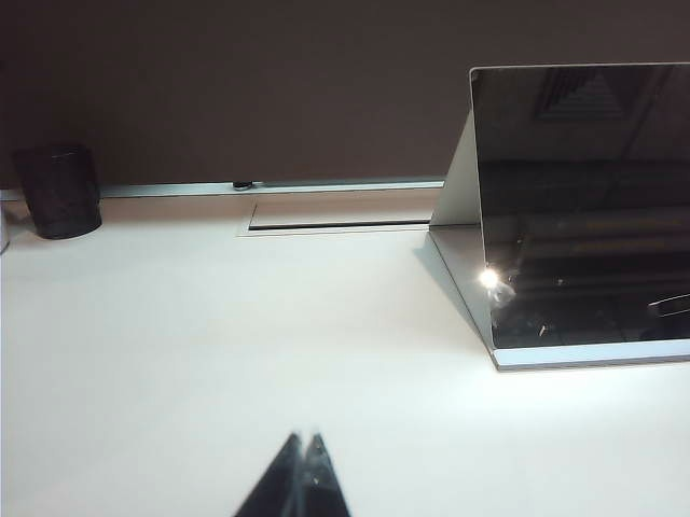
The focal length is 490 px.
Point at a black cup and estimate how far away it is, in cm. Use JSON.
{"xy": [56, 172], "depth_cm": 56.2}
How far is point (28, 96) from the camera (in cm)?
63.1
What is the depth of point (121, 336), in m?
0.403
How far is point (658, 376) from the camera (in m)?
0.350
